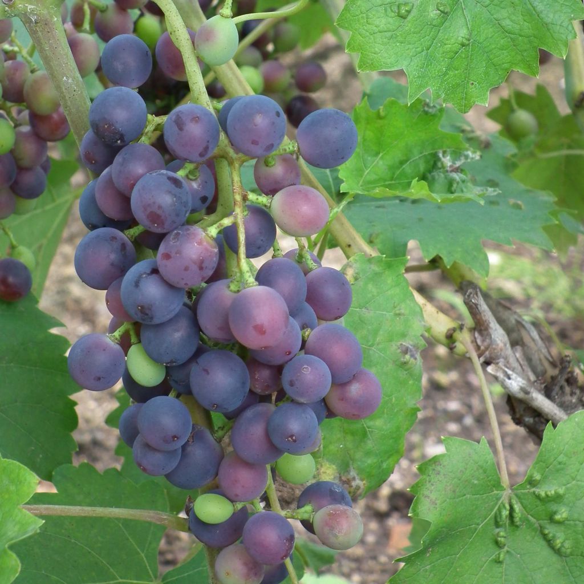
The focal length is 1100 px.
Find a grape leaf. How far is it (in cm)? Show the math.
Pixel: (392, 367)
Edge pixels: (364, 493), (390, 260)
Size in the image = sqrt((390 - 364)^2 + (493 - 260)^2) = 234 px
Real size: about 8.0 cm
Distance = focal length * real size / size in the image = 1100 * 8.0 / 234 = 37.6 cm
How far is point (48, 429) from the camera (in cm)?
40.8
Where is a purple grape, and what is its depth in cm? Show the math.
Pixel: (219, 381)
Edge pixels: (210, 351), (228, 411)
Size in the image = sqrt((228 - 210)^2 + (411 - 351)^2) = 63 px
Real size: about 1.6 cm
Distance = focal length * real size / size in the image = 1100 * 1.6 / 63 = 27.9 cm
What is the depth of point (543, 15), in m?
0.370
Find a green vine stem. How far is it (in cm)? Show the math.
Pixel: (112, 514)
Edge pixels: (22, 506), (188, 522)
Size in the image = sqrt((188 - 22)^2 + (522 - 506)^2) = 167 px
Real size: about 4.9 cm
Distance = focal length * real size / size in the image = 1100 * 4.9 / 167 = 32.3 cm
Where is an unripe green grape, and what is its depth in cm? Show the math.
Pixel: (217, 41)
Edge pixels: (209, 65), (224, 18)
Size in the image = sqrt((224 - 209)^2 + (65 - 18)^2) = 49 px
Real size: about 1.3 cm
Distance = focal length * real size / size in the image = 1100 * 1.3 / 49 = 29.2 cm
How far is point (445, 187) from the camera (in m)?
0.426
